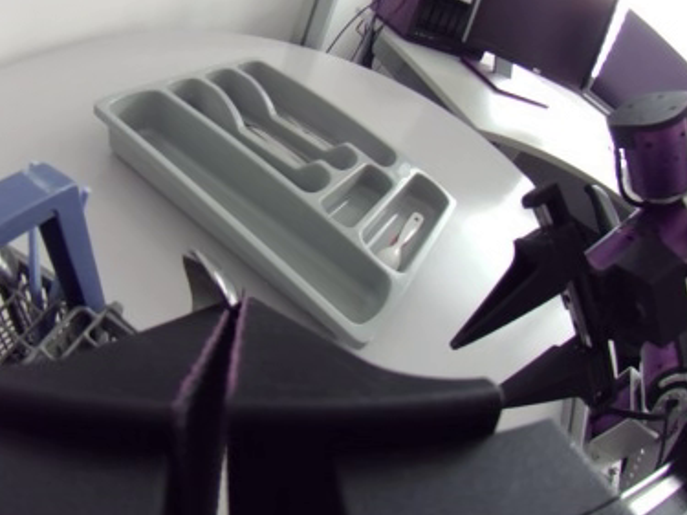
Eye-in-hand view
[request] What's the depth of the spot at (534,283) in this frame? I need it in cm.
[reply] 22.2
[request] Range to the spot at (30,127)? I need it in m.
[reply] 0.365
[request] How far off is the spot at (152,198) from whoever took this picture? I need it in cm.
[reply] 37.8
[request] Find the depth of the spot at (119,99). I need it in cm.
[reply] 37.0
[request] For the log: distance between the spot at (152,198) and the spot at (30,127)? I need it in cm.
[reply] 19.5
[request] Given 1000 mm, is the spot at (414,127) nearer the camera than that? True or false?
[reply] true
